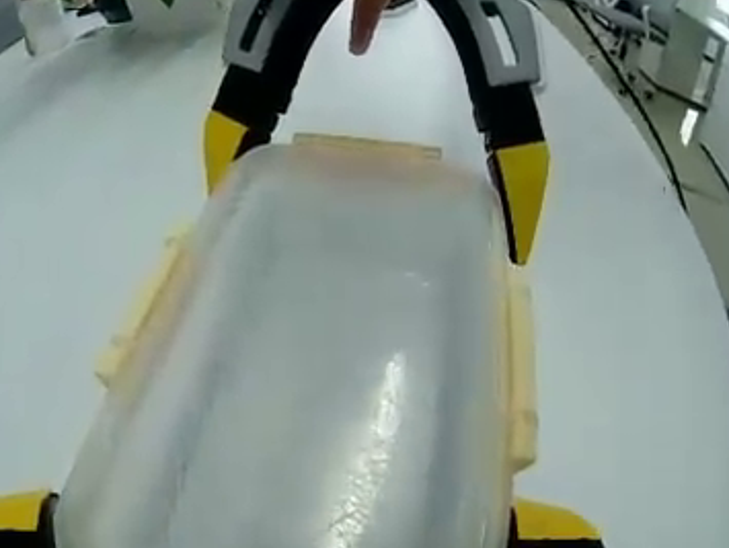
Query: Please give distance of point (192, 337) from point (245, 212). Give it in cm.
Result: Approximately 4.3 centimetres.
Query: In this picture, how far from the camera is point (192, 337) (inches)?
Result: Approximately 3.8 inches.
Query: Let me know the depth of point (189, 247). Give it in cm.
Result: Approximately 11.6 centimetres.
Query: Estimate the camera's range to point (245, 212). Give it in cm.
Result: Approximately 12.3 centimetres.
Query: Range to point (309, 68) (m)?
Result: Approximately 0.398 metres.
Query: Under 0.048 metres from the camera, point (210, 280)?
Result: No.
